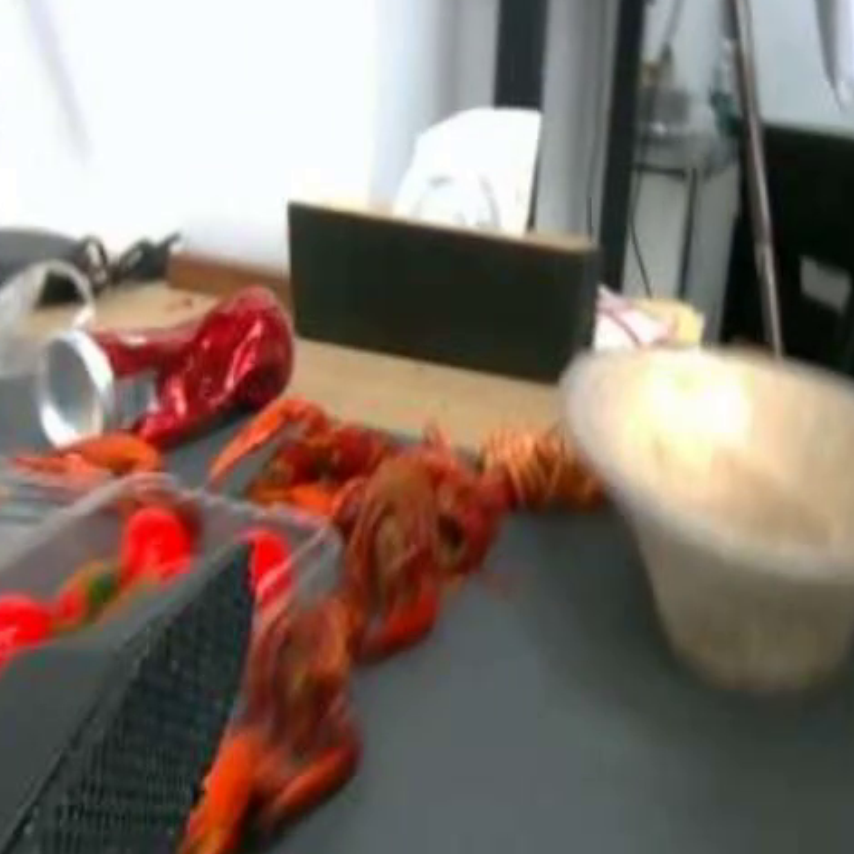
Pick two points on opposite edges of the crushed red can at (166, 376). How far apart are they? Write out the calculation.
Real size ≈ 14.7 cm
Endpoints: (38, 407), (293, 347)
Size in pixels = √((293 - 38)² + (407 - 347)²) = 262 px
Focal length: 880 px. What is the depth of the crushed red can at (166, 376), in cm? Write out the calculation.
Distance = focal length × real size / size in pixels = 880 × 14.7 / 262 = 49.4 cm
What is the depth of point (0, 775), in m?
0.079
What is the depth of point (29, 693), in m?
0.088
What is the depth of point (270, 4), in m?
0.731
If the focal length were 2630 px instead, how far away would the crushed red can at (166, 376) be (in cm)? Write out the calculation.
Distance = focal length × real size / size in pixels = 2630 × 14.7 / 262 = 147.6 cm
